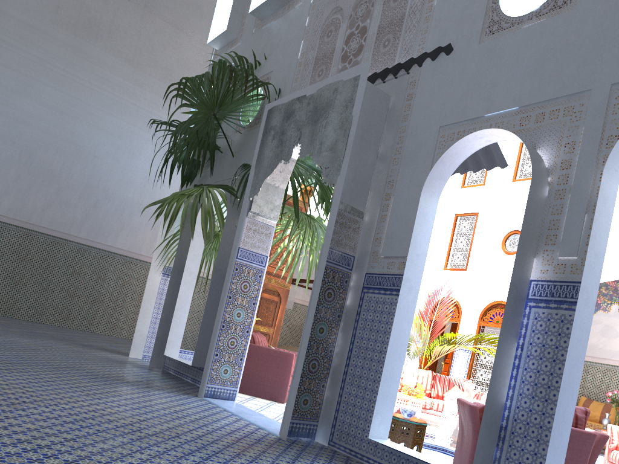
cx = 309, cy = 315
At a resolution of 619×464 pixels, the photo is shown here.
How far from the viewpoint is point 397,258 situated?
3.14m

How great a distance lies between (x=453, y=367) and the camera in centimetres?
827

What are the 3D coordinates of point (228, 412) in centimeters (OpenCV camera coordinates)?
(-56, 68, 369)

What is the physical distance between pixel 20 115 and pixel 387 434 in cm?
740

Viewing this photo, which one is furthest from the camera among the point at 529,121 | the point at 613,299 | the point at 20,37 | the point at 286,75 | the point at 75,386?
the point at 20,37

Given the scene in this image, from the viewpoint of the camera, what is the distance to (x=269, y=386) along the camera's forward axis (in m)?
5.46

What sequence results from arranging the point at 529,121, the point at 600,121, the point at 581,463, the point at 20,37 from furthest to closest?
the point at 20,37, the point at 581,463, the point at 529,121, the point at 600,121

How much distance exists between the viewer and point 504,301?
25.6 ft

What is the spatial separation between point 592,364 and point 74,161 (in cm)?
893

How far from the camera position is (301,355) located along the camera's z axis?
3202 millimetres

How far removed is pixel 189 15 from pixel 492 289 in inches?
250

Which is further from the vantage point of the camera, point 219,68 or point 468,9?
point 219,68

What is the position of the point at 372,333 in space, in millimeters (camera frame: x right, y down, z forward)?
(375, 106, 3177)

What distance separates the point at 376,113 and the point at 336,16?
137 cm

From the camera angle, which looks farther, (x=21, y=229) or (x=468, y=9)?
(x=21, y=229)

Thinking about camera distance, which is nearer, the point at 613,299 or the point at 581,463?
the point at 581,463

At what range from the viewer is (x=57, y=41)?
7.75 meters

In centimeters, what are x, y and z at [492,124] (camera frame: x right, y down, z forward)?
(97, -101, 279)

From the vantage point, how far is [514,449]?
2326 mm

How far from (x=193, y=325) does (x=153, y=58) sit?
4.45m

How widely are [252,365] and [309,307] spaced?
2393 mm

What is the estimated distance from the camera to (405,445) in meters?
3.87

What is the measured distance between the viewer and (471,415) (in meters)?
3.19
